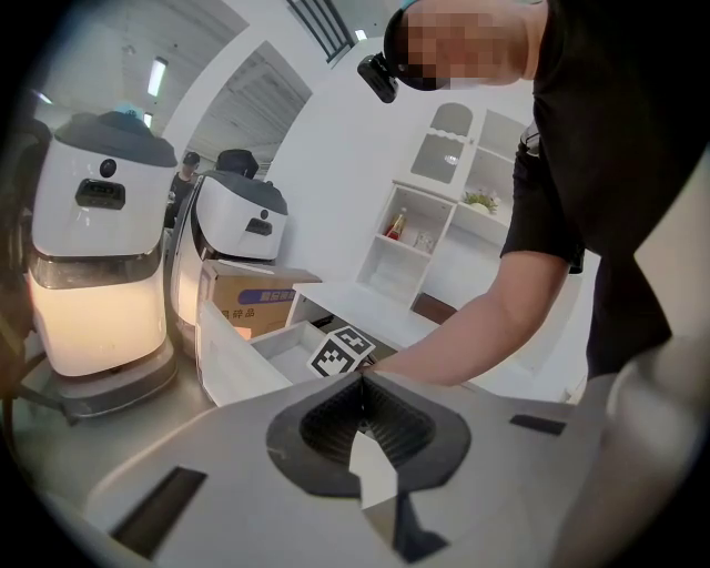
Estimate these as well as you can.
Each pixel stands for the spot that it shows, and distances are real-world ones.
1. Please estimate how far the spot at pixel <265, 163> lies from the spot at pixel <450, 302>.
5564 mm or so.
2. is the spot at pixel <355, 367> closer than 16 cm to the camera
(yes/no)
no
